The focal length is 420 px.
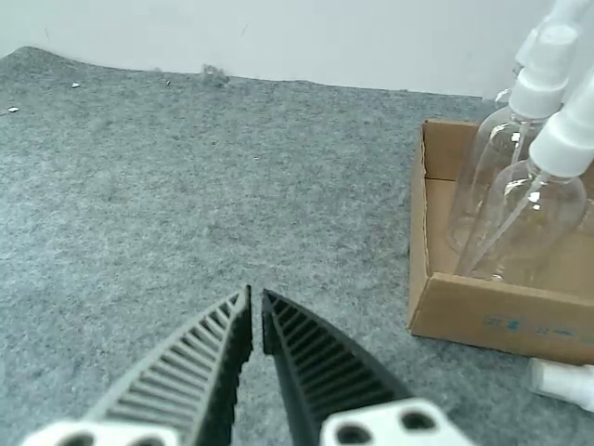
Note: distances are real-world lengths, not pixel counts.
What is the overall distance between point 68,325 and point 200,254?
0.284 ft

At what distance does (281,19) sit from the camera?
42.8 cm

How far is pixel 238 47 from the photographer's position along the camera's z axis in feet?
1.501

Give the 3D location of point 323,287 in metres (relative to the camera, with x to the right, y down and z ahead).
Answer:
(0.017, 0.038, 0.261)

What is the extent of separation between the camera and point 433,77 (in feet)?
1.422

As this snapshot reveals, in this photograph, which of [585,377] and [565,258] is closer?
[585,377]

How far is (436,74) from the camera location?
431 mm

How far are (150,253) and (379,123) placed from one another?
8.67 inches

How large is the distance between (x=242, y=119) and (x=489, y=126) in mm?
229

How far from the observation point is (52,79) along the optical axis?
1.416ft

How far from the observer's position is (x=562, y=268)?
261 millimetres

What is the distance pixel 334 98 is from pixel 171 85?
0.169 meters

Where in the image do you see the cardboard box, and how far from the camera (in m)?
[445, 311], 0.211 m

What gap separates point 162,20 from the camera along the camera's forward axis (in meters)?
0.455

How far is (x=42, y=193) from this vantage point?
1.040ft

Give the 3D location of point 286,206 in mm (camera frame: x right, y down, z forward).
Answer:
(-7, -15, 310)

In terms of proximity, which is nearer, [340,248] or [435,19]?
[340,248]

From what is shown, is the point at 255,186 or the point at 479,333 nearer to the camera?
the point at 479,333
